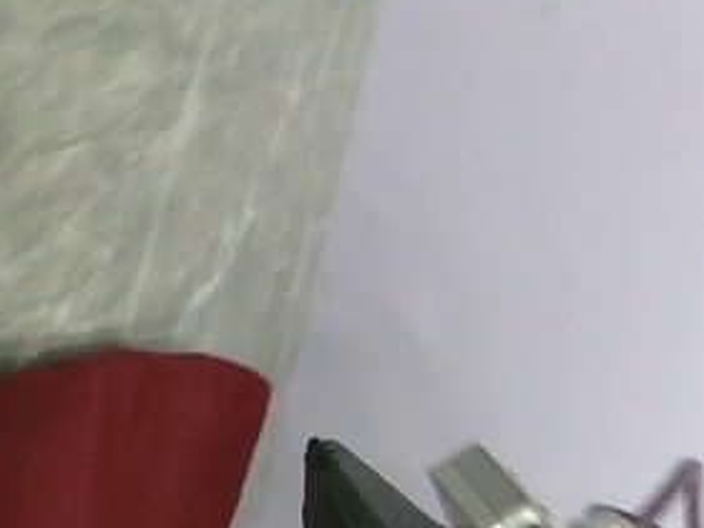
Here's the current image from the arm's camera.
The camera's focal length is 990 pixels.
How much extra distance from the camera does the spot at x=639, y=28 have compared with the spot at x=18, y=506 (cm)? 46.1
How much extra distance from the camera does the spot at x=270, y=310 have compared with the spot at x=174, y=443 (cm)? 22.7
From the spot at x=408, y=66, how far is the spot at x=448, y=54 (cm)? 2.7
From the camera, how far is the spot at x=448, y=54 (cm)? 68.1
